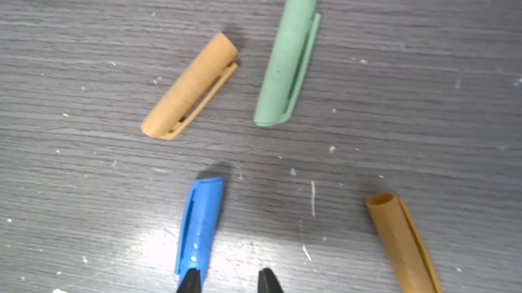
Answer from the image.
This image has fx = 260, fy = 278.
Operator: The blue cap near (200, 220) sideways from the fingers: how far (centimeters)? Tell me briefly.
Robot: Best guess: 1.4 centimeters to the left.
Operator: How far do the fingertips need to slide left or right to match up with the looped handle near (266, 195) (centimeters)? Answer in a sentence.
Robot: I can't answer that: there isn't a looped handle in the photo.
